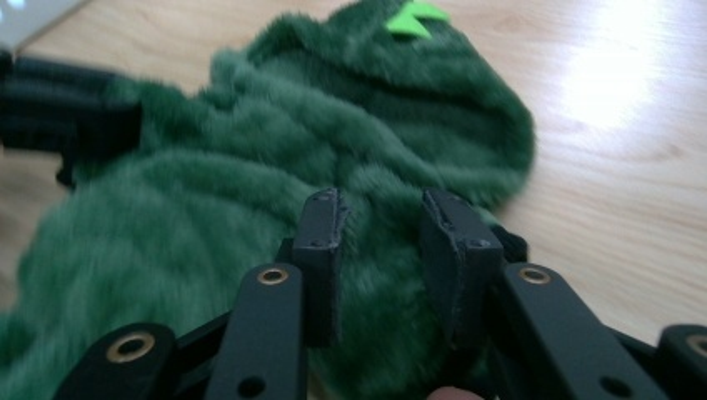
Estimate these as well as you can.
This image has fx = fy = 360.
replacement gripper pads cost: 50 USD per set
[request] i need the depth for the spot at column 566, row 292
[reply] I'd estimate 6.3 centimetres.
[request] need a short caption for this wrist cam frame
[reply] A robot gripper reaches over a crumpled, fuzzy green cloth on a wooden surface.
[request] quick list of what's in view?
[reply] gripper jaws, fuzzy dark green fabric, bright green piece, second black gripper or tool at left, wood-look surface
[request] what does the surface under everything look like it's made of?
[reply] It looks like light wood or a wood-grain laminate.
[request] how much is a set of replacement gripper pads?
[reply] A set of replacement gripper pads costs 50 USD.
